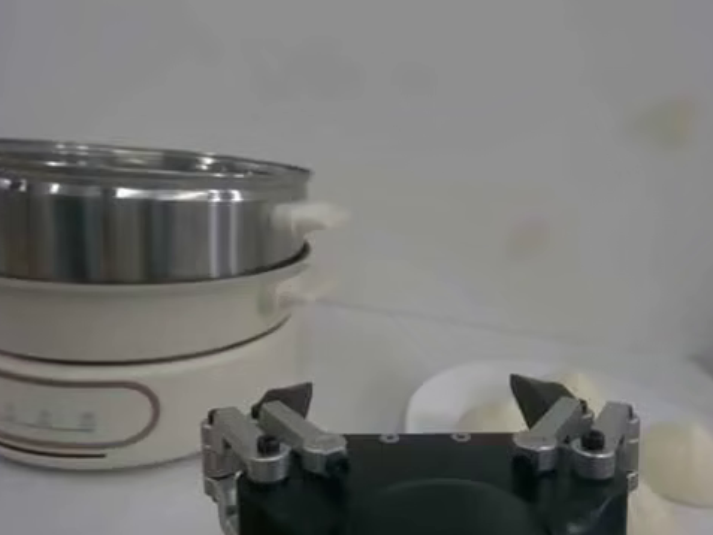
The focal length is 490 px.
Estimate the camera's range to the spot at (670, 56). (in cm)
Around 60.2 centimetres.
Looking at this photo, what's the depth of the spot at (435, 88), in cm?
Around 67.8 centimetres.
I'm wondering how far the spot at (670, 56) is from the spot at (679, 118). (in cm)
Around 8.0 centimetres.
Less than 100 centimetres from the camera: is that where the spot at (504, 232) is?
Yes.
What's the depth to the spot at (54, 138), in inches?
Around 32.1 inches.
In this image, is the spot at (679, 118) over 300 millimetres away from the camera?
Yes.
